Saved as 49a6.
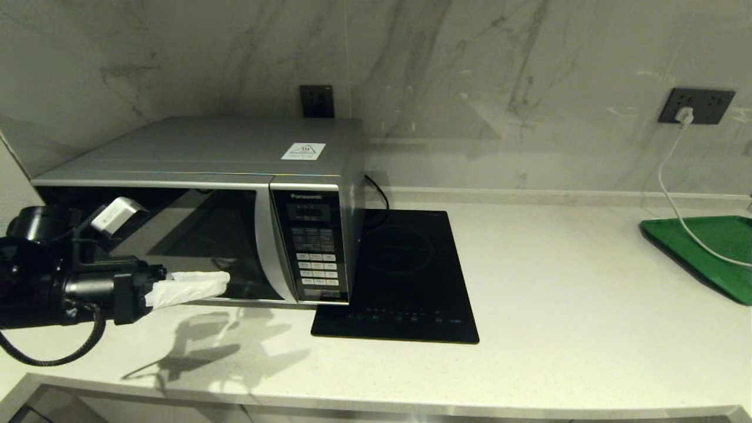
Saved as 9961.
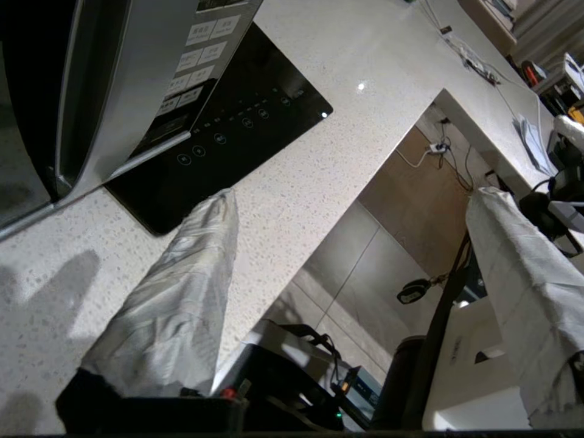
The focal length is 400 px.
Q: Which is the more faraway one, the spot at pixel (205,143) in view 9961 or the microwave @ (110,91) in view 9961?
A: spot at pixel (205,143) in view 9961
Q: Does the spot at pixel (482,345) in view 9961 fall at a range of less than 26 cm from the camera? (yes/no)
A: No.
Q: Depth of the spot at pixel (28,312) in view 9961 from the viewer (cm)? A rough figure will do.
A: 25
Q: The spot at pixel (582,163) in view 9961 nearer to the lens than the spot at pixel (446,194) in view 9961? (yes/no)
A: Yes.
